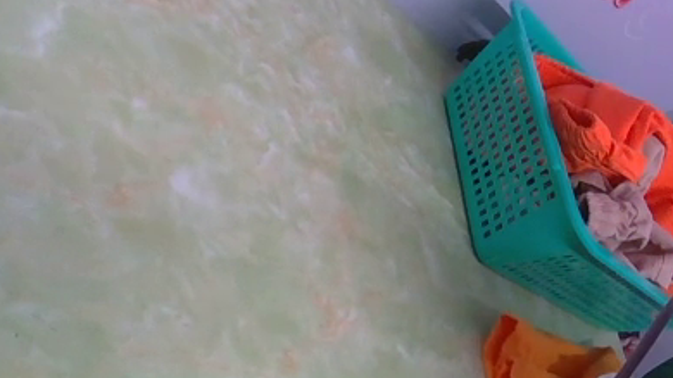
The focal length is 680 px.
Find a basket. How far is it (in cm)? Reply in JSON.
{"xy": [530, 233], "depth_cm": 53.3}
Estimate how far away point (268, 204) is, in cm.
39.7
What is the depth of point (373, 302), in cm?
43.7
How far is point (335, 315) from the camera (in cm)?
40.3
